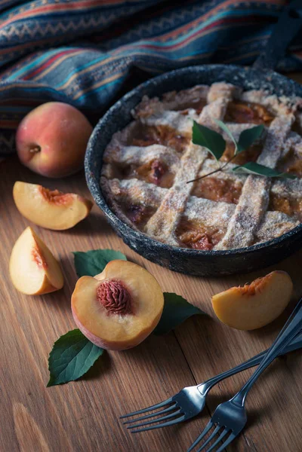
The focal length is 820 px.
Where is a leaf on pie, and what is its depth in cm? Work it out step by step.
Position in the image: (261, 170)
Endpoints: (235, 166), (295, 176)
Span in pixels = sqrt((295 - 235)^2 + (176 - 166)^2) = 61 px
True span ≈ 5.1 cm
Distance = focal length * true span / span in pixels = 820 * 5.1 / 61 = 68.6 cm
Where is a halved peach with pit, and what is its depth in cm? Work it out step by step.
Position in the image: (118, 305)
Endpoints: (77, 325), (158, 285)
Span in pixels = sqrt((158 - 77)^2 + (325 - 285)^2) = 90 px
True span ≈ 7.0 cm
Distance = focal length * true span / span in pixels = 820 * 7.0 / 90 = 63.8 cm
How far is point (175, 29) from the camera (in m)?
0.820
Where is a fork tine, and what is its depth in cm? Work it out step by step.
Position in the image: (155, 419)
Endpoints: (127, 428), (180, 412)
Span in pixels = sqrt((180 - 127)^2 + (428 - 412)^2) = 55 px
True span ≈ 4.1 cm
Distance = focal length * true span / span in pixels = 820 * 4.1 / 55 = 61.1 cm
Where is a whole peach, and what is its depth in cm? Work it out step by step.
Position in the image: (53, 139)
Endpoints: (32, 170), (75, 108)
Span in pixels = sqrt((75 - 32)^2 + (170 - 108)^2) = 75 px
True span ≈ 6.9 cm
Distance = focal length * true span / span in pixels = 820 * 6.9 / 75 = 75.4 cm
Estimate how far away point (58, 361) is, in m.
0.642
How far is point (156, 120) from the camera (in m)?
0.748
